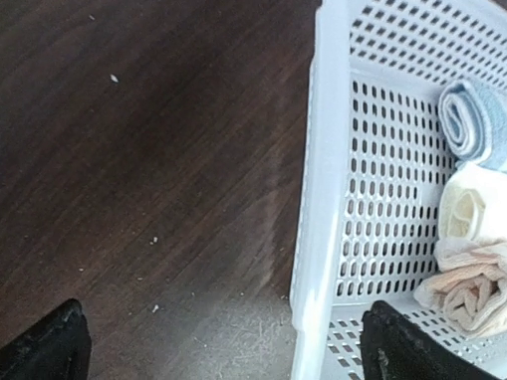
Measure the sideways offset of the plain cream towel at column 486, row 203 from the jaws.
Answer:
8.6 in right, more or less.
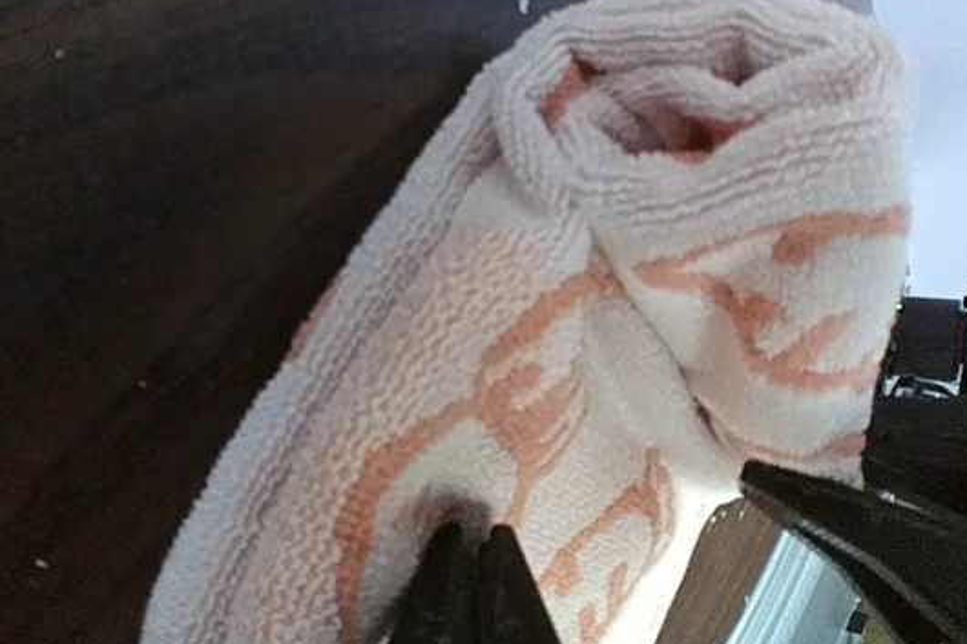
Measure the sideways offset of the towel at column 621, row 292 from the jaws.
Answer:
0.9 in right, more or less.
